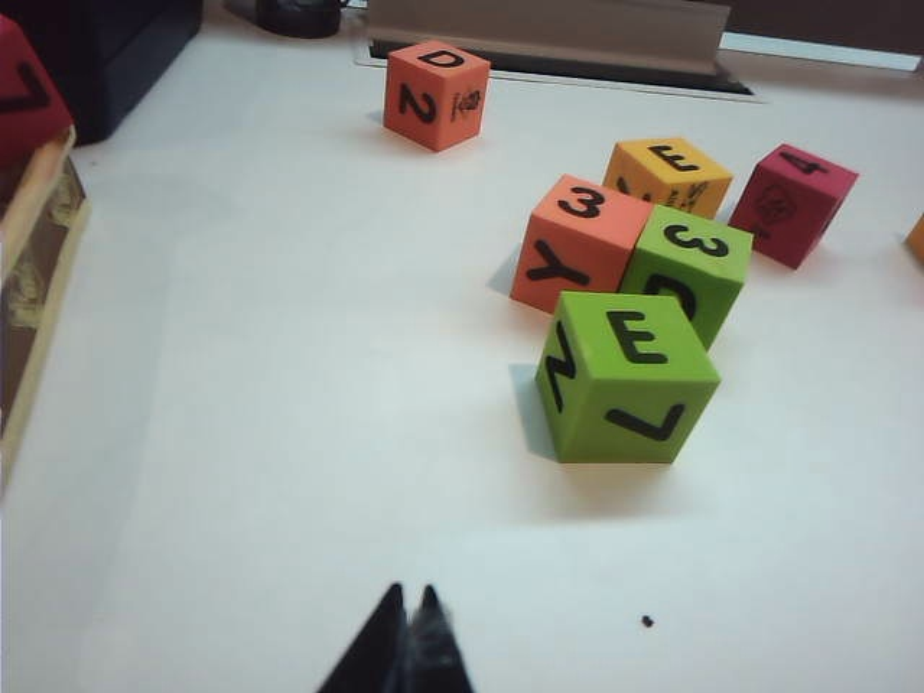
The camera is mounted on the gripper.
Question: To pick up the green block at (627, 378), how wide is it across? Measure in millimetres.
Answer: About 77 millimetres

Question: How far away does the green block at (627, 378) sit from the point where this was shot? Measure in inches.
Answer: About 9.3 inches

